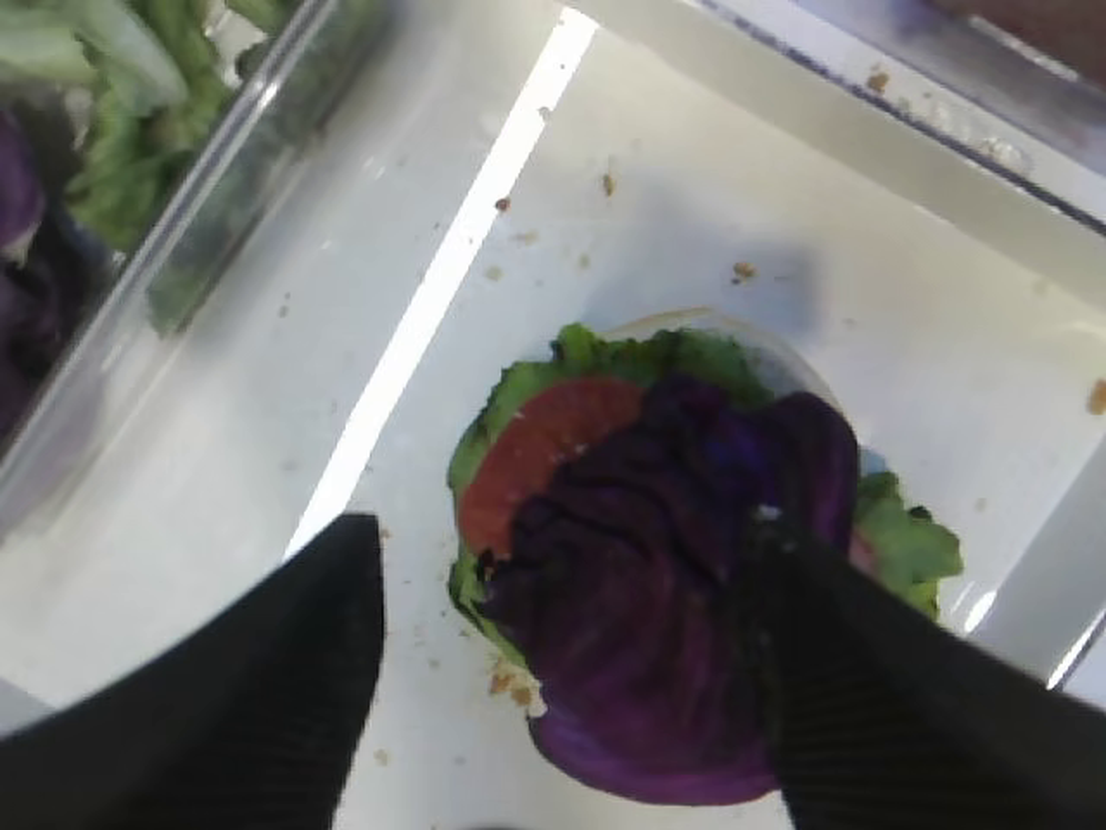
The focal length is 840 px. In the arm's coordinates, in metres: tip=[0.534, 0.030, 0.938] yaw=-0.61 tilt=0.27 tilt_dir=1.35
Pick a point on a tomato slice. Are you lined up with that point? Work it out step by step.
Tomato slice: pixel (545, 450)
Where the gripper would land: (585, 481)
Gap right in the picture ≈ -0.010 m
Gap up in the picture ≈ 0.002 m
Picture right, in the arm's axes = (cos(yaw), sin(yaw)) = (cos(-0.61), sin(-0.61)) = (0.820, -0.573)
Picture up, in the arm's axes = (-sin(yaw), cos(yaw)) = (0.573, 0.820)
Move = gap right * picture right + gap up * picture up = -0.010 * (0.820, -0.573) + 0.002 * (0.573, 0.820) = (-0.007, 0.007) m
Goal = tip + move = (0.534, 0.030) + (-0.007, 0.007) = (0.527, 0.037) m
Length of the move = sqrt((-0.007)^2 + 0.007^2) = 0.010 m
Lined up (within 0.02 m)? 0.010 < 0.02, so yes
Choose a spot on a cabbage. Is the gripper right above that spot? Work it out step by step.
Cabbage: pixel (676, 588)
Where the gripper would land: (585, 481)
Gap right in the picture ≈ 0.018 m
Gap up in the picture ≈ -0.018 m
Picture right, in the arm's axes = (cos(yaw), sin(yaw)) = (cos(-0.61), sin(-0.61)) = (0.820, -0.573)
Picture up, in the arm's axes = (-sin(yaw), cos(yaw)) = (0.573, 0.820)
Move = gap right * picture right + gap up * picture up = 0.018 * (0.820, -0.573) + (-0.018) * (0.573, 0.820) = (0.004, -0.025) m
Goal = tip + move = (0.534, 0.030) + (0.004, -0.025) = (0.538, 0.005) m
Length of the move = sqrt(0.004^2 + (-0.025)^2) = 0.025 m
Lined up (within 0.02 m)? 0.025 >= 0.02, so no
